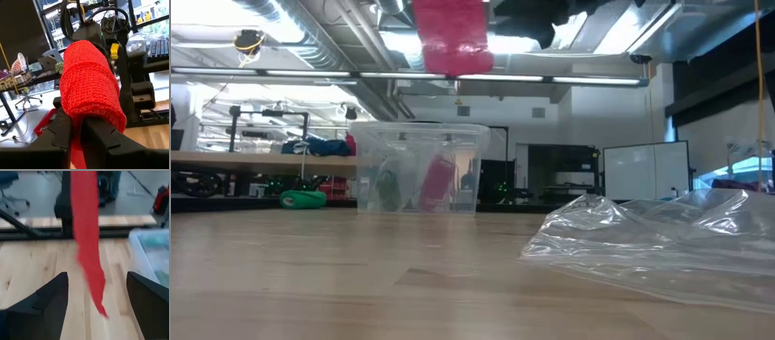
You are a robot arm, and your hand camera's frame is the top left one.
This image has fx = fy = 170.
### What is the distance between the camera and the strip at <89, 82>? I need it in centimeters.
That's 10.5 centimeters.

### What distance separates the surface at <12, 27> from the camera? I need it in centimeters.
Its depth is about 325.8 centimeters.

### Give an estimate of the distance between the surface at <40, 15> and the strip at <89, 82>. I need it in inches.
I get 138.5 inches.

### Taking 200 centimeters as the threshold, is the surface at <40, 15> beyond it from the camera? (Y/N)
Y

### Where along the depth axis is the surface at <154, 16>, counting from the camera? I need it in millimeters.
Somewhere near 3153 millimeters.

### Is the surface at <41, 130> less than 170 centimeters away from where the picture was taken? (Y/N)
N

